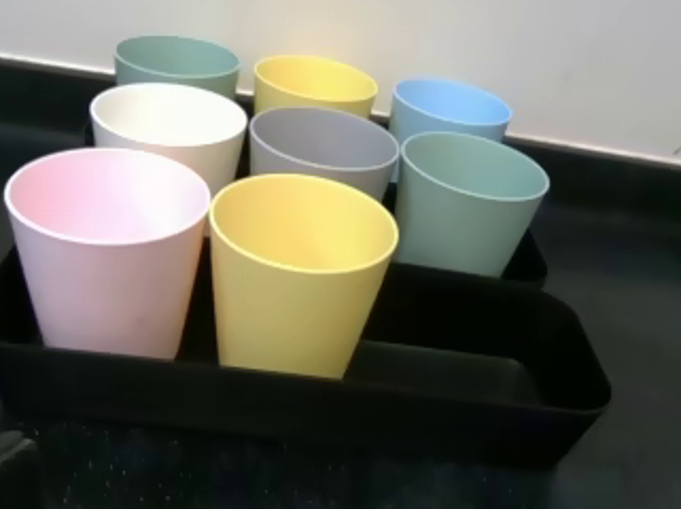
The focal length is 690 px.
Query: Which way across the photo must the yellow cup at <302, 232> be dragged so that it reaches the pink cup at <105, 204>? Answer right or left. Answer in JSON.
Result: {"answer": "left"}
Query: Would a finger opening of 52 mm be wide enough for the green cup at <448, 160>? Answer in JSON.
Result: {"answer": false}
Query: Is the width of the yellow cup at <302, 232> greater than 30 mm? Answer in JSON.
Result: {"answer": true}
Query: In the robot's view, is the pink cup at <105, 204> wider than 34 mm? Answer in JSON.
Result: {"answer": true}
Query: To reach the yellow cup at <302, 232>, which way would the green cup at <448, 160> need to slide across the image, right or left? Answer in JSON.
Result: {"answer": "left"}
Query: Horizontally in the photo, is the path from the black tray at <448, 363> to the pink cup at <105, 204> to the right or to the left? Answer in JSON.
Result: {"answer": "left"}
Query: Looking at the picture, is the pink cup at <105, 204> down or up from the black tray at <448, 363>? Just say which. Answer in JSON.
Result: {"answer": "up"}
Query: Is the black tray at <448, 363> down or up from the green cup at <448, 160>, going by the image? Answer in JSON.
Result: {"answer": "down"}
